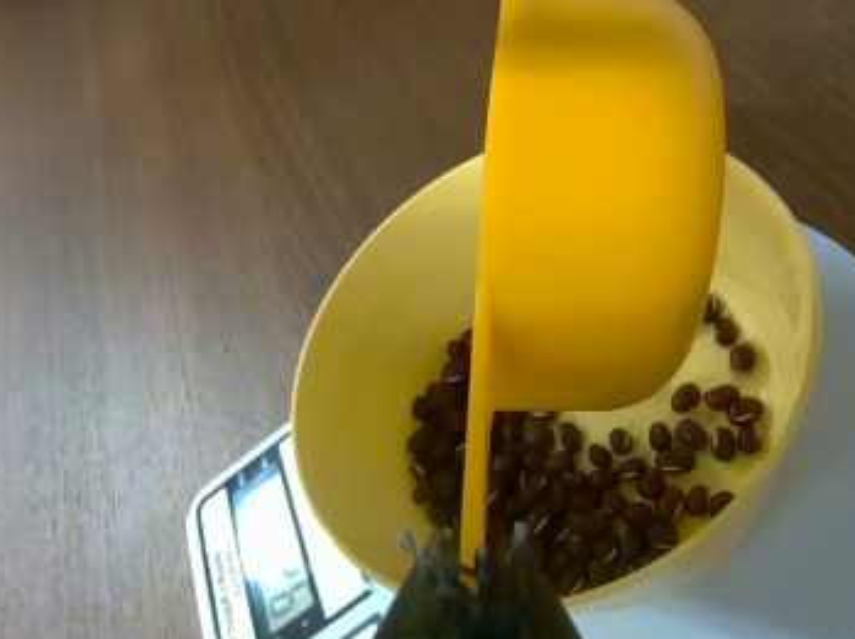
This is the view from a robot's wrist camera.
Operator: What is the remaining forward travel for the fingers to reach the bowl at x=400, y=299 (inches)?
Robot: 4.8 in
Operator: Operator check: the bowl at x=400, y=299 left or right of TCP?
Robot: Left
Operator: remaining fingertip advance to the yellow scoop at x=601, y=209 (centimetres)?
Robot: 3.2 cm
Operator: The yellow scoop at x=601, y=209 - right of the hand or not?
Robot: Yes
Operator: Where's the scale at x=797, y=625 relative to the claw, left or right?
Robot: Right
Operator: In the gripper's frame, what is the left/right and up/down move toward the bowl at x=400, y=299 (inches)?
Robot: Left by 1.0 in, down by 0.9 in
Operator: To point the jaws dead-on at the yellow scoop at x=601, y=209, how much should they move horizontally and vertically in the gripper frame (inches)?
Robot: Right by 0.6 in, up by 1.4 in
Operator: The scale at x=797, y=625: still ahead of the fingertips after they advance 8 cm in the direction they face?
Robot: No
